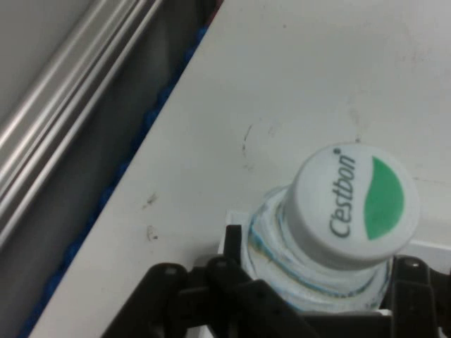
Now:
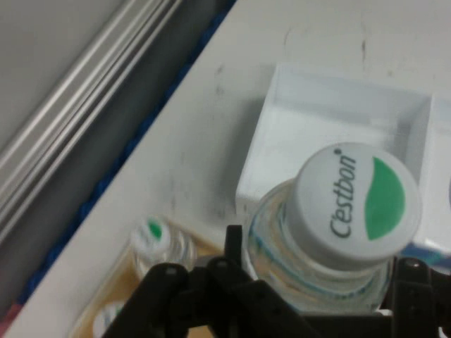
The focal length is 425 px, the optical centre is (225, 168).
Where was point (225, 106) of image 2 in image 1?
hidden
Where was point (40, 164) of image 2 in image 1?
out of view
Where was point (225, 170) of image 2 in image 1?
out of view
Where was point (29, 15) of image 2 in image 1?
out of view
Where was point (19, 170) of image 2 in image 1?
out of view
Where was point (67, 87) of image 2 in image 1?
out of view
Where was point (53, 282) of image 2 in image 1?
out of view
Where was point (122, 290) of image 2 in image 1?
out of view
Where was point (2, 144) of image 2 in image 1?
out of view
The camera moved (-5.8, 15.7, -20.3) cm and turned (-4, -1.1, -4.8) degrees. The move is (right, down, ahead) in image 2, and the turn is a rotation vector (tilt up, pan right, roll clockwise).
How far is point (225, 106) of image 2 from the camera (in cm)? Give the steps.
Match in image 1: hidden, so can't triangulate
Estimated depth ≈ 61.9 cm
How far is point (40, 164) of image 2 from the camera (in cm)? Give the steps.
Match in image 1: out of view, so can't triangulate
Estimated depth ≈ 57.6 cm
